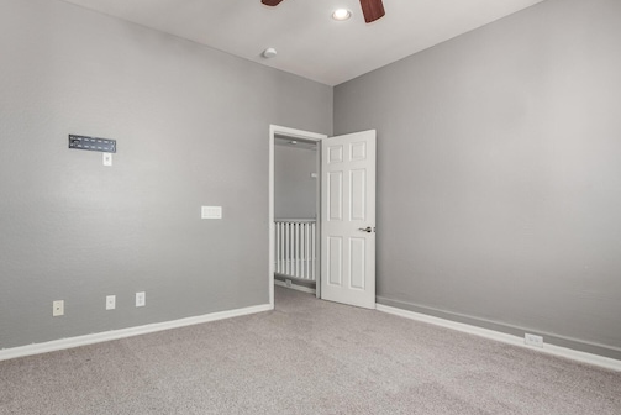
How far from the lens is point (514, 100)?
3239 millimetres

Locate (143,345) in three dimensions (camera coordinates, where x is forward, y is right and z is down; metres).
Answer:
(2.94, -1.39, 1.15)

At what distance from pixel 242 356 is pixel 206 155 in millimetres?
2035

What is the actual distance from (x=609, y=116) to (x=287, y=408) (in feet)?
9.96

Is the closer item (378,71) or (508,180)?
(508,180)

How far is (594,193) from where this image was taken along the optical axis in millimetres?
2802

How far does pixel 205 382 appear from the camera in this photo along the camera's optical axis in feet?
7.51

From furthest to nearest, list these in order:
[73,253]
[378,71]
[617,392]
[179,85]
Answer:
[378,71], [179,85], [73,253], [617,392]

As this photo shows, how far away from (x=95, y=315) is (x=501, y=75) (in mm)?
4144

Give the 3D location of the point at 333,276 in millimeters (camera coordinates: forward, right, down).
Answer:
(4628, 291, 880)

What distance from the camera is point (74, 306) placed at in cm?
289

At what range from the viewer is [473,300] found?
3.47 m

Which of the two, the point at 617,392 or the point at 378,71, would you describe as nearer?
the point at 617,392

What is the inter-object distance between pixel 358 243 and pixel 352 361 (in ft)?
6.05

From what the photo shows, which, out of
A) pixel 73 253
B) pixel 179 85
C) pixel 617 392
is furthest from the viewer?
pixel 179 85

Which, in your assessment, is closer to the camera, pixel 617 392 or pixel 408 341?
pixel 617 392

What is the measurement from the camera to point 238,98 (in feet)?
13.0

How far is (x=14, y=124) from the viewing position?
8.66 ft

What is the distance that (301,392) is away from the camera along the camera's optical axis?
219 centimetres

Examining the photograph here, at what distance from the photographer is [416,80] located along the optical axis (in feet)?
13.0

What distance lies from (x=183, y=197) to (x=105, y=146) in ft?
2.70

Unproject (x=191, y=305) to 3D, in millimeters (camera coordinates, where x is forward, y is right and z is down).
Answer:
(3570, -1199, 988)

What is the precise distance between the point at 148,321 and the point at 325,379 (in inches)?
73.0
